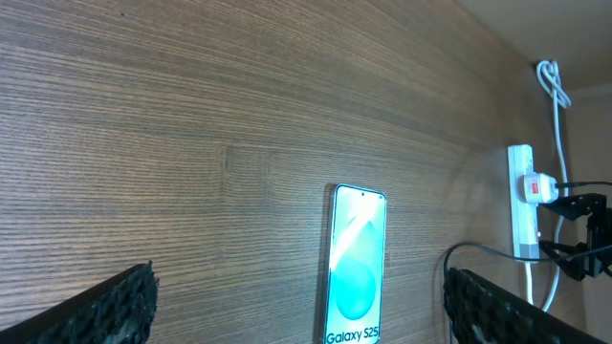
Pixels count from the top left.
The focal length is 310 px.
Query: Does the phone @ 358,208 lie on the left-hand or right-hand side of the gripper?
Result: Hmm, right.
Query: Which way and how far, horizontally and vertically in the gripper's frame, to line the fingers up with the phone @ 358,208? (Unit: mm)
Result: Move the gripper 49 mm right and 87 mm down.
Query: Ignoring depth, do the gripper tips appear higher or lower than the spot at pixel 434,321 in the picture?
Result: The gripper tips are higher in the picture.
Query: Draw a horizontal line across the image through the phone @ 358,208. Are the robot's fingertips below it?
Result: Yes.
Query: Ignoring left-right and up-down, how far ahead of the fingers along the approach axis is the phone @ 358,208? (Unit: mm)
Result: 177 mm along the approach axis.
